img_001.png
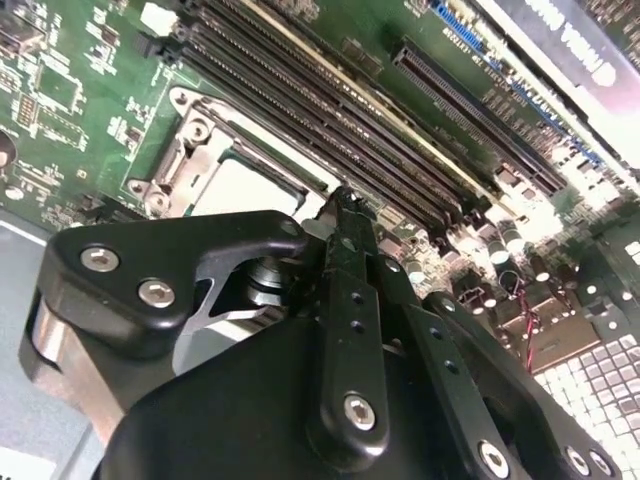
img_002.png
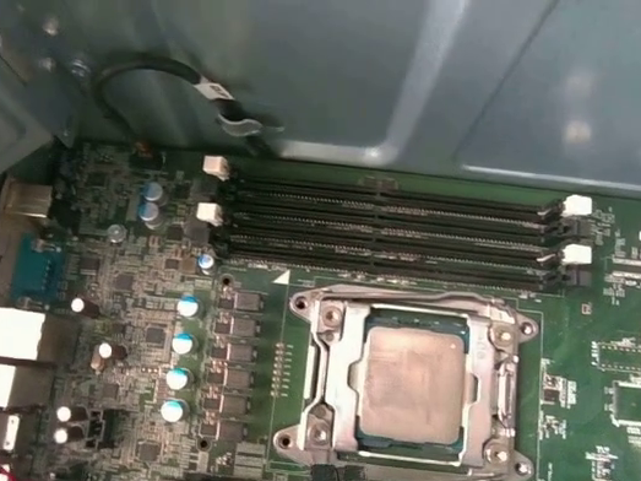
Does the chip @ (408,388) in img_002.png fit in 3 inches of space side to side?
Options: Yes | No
Yes
